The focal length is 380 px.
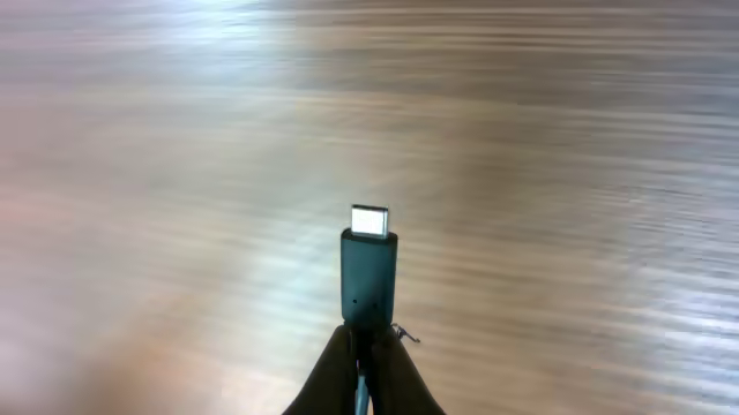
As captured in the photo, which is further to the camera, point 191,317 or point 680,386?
point 191,317

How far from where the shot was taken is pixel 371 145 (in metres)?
0.129

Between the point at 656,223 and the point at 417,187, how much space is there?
2.89 inches

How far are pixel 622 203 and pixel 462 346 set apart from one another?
0.078 metres

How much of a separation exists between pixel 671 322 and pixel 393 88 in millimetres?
119

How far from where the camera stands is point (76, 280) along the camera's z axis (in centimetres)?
20.2

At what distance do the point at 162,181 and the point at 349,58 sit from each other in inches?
3.87

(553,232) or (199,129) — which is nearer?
(553,232)

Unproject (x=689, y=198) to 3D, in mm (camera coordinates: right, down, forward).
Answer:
(94, -2, 108)

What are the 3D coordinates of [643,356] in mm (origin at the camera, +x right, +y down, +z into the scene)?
(97, 52, 129)

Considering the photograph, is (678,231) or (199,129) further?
(199,129)

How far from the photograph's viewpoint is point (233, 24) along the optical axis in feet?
0.415

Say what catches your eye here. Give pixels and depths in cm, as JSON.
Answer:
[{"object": "charger", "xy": [370, 271], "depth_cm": 8.5}]

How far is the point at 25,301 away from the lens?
0.223 m

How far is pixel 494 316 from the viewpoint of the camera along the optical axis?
13.9 cm

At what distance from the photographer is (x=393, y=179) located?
0.131 meters

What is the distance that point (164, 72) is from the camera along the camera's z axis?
0.460ft

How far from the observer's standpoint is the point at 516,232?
0.412 feet
